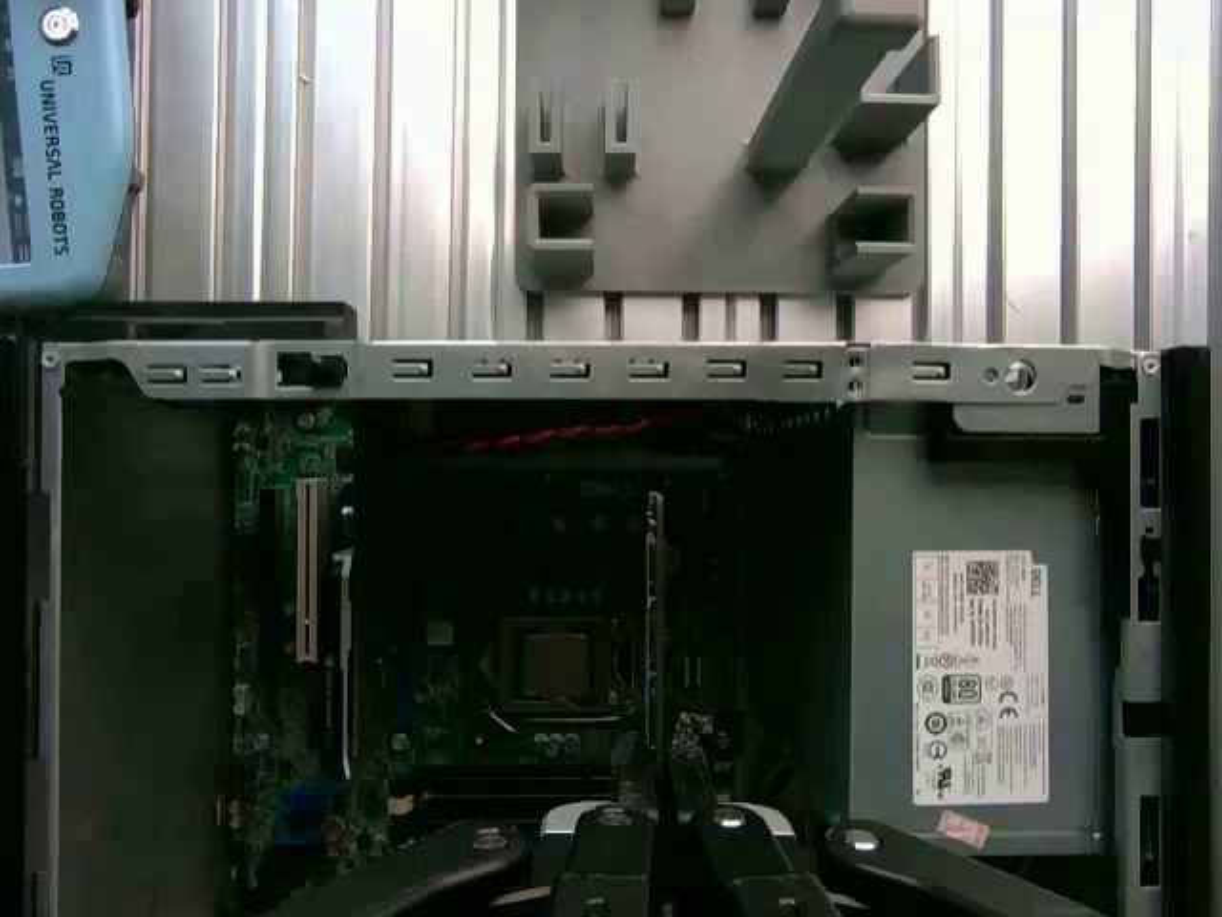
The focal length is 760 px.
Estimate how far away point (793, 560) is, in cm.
29.8
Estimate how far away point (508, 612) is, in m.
0.364
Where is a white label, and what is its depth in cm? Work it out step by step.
Position in the image: (978, 648)
Endpoints: (980, 551), (980, 805)
Size in the image = 805 - 551 = 254 px
Actual size: about 7.7 cm
Distance from the camera = focal length * actual size / size in the image = 760 * 7.7 / 254 = 23.0 cm
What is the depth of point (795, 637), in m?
0.293
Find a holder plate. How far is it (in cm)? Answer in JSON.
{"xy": [707, 228], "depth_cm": 37.7}
